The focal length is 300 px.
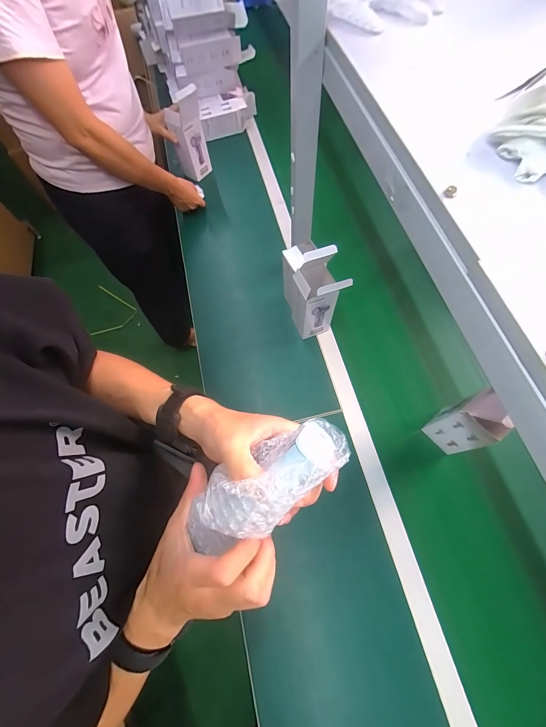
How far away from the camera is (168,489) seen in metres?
0.356

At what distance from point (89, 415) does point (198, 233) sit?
847mm

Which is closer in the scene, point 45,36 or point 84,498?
point 84,498

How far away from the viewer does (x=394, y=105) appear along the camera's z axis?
52.9cm

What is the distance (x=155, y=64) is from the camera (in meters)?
1.128

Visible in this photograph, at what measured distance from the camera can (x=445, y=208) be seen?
29.0cm

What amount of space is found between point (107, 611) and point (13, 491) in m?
0.141

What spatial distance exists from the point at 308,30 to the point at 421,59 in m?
0.180

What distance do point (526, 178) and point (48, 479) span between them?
0.486m

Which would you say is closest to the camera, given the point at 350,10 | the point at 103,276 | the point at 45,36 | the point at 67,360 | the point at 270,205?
the point at 67,360

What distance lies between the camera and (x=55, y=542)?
22.1 cm

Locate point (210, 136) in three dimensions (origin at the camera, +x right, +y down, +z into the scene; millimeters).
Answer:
(-221, -798, 1061)

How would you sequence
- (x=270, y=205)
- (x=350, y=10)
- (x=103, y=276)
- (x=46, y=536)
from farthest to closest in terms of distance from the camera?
1. (x=103, y=276)
2. (x=270, y=205)
3. (x=350, y=10)
4. (x=46, y=536)

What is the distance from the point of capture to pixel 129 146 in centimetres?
70.1

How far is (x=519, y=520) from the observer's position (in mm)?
590

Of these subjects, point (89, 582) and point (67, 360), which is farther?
point (67, 360)

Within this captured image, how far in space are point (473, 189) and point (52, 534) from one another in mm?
464

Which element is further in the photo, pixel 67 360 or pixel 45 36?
pixel 45 36

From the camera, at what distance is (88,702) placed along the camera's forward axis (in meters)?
0.239

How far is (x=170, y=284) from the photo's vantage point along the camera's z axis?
1.254 m

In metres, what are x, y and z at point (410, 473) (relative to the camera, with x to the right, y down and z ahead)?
(0.320, 0.256, 0.700)

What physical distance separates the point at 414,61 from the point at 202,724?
183.2cm

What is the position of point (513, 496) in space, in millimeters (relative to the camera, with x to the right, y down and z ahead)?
(475, 262, 596)
